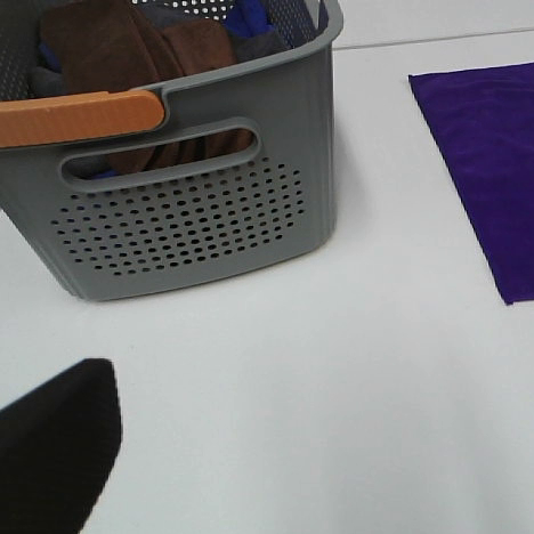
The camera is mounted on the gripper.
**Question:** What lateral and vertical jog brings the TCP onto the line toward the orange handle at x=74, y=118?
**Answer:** 14.2 cm to the left / 3.0 cm up.

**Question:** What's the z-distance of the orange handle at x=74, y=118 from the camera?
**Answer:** About 30.5 cm.

